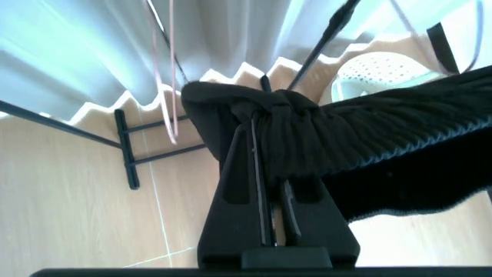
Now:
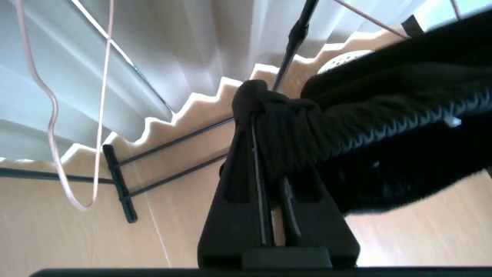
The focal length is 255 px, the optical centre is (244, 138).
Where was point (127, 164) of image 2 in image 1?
[137, 131]
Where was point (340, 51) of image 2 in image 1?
[362, 51]
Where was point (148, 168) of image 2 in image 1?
[157, 139]
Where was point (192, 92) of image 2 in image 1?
[211, 69]
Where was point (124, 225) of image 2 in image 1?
[126, 191]
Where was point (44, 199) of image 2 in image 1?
[50, 153]
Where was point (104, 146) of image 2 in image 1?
[115, 110]
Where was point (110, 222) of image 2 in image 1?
[112, 186]
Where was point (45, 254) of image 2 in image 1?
[46, 206]
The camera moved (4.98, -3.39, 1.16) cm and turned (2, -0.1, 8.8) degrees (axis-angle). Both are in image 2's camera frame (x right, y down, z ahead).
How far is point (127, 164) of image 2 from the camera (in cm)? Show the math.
Same point in image 1: (137, 131)
Lens distortion: small
Without the rotation = (137, 131) rotated by (-2, 0.1, -8.8) degrees = (138, 156)
Disparity in x = 138 - 127 = 11 px
Pixels from centre = 138 - 244 = -106 px
Depth = (focal length × move right - pixels from centre × move ahead) / disparity = (255 × 4.98 - (-106) × 1.16) / 11 = (1269.9 - (-122.96)) / 11 = 1392.86 / 11 = 126.6 cm
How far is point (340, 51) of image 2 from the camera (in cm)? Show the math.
Same point in image 1: (362, 51)
Lens distortion: small
Without the rotation = (362, 51) rotated by (-2, 0.1, -8.8) degrees = (347, 44)
Disparity in x = 347 - 340 = 7 px, too small to triangulate
Depth ≈ 140.0 cm
